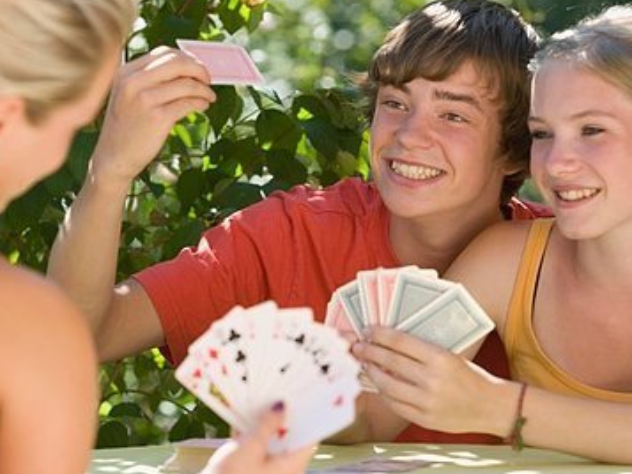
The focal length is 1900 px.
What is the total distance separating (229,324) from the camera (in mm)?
2481

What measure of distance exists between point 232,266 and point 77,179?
43 cm

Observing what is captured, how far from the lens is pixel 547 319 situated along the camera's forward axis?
3.30m

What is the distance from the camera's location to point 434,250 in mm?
3572

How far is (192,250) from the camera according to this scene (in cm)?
352

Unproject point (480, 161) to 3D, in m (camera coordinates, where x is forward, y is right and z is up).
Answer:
(3.50, 0.30, 0.14)

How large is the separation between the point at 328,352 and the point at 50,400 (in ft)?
1.58

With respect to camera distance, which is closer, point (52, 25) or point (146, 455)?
point (52, 25)

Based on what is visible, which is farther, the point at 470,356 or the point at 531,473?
the point at 470,356

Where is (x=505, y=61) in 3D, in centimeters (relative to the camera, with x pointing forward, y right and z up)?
(351, 35, 33)

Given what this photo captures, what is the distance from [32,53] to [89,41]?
0.07 m

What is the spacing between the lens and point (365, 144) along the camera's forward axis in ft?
13.8

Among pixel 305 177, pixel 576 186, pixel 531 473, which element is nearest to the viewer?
pixel 531 473

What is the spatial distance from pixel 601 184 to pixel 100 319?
35.3 inches

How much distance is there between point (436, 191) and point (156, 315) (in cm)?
55

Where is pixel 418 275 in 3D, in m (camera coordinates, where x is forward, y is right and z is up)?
(2.90, 0.16, -0.06)

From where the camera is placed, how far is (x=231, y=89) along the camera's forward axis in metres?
3.97

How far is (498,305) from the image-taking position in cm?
332

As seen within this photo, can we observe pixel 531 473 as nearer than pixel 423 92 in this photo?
Yes

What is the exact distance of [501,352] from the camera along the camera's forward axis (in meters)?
3.43

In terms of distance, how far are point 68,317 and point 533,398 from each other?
1.00 metres

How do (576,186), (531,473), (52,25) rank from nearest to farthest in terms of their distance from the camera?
(52,25), (531,473), (576,186)

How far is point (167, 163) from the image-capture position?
13.7 feet
